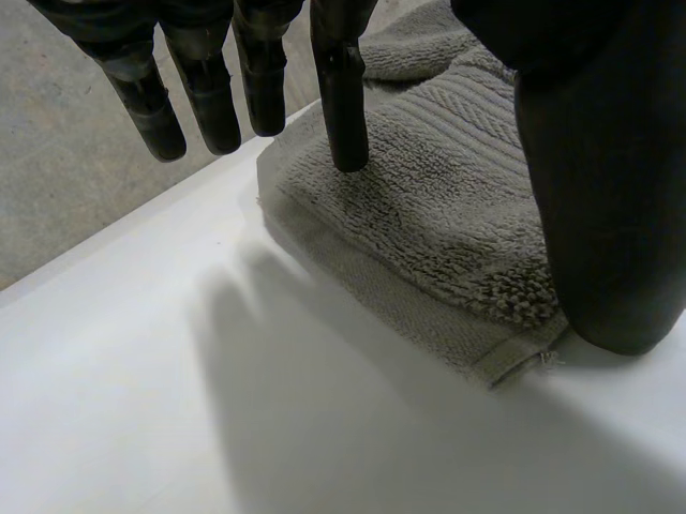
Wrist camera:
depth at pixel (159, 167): 58.4 centimeters
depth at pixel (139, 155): 57.0 centimeters
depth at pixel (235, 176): 51.5 centimeters
